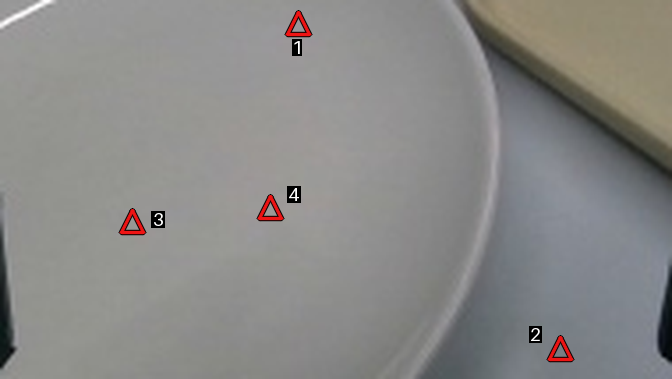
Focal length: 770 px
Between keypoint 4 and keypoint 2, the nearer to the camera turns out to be keypoint 2.
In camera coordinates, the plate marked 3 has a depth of 19 cm.
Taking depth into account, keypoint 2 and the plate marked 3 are 10 cm apart.
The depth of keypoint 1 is 22 cm.
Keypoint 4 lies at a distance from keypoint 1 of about 6 cm.
